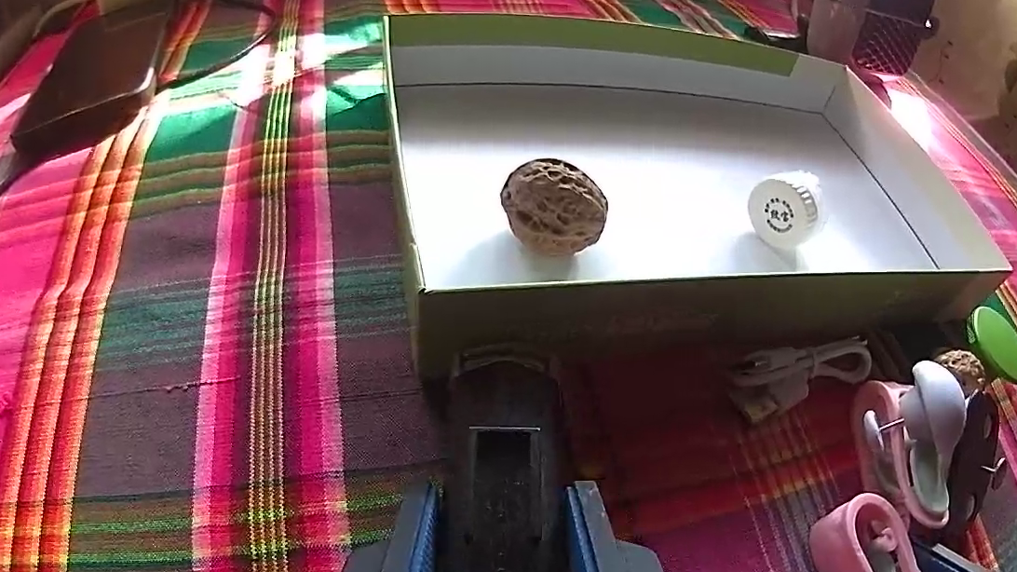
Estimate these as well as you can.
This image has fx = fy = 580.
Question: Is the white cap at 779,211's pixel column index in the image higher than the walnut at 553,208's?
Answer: yes

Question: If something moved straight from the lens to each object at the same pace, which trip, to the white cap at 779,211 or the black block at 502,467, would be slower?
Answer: the white cap

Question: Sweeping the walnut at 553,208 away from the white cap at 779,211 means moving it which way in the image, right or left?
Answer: left

